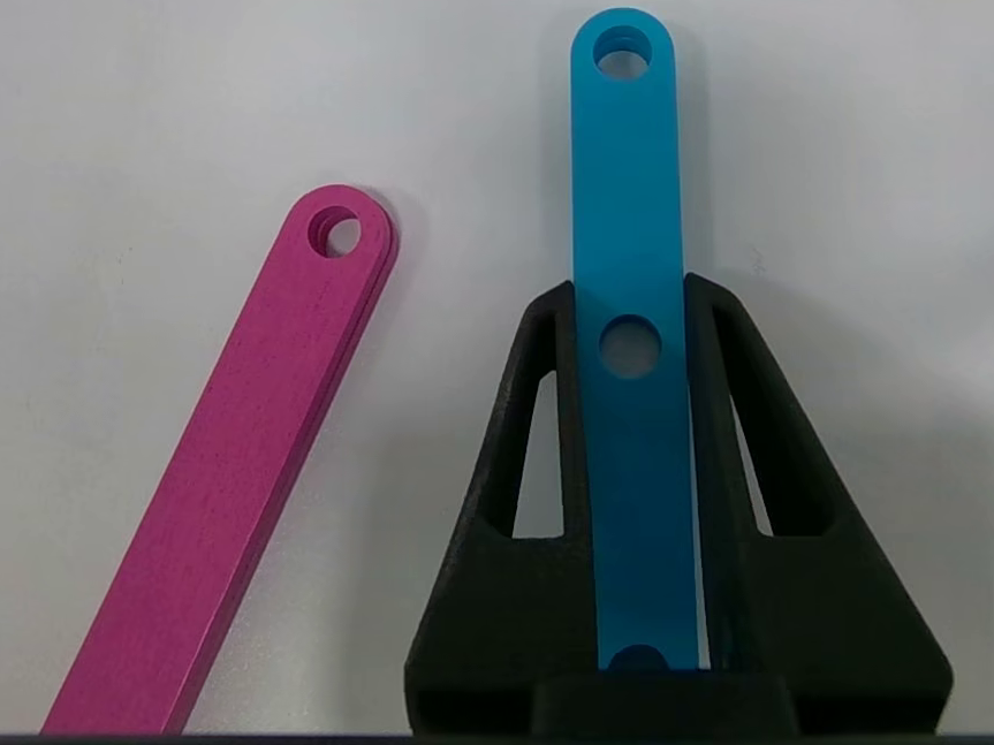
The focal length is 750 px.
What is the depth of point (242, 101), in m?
0.135
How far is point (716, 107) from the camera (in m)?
0.132
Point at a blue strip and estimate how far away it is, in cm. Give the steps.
Position in the image: (630, 295)
Edge pixels: (615, 9), (649, 644)
Apparent span = sqrt((649 - 615)**2 + (644 - 9)**2) = 636 px
True span ~ 10.4 cm
Distance = focal length * true span / apparent span = 750 * 10.4 / 636 = 12.3 cm
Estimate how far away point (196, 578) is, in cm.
11.5
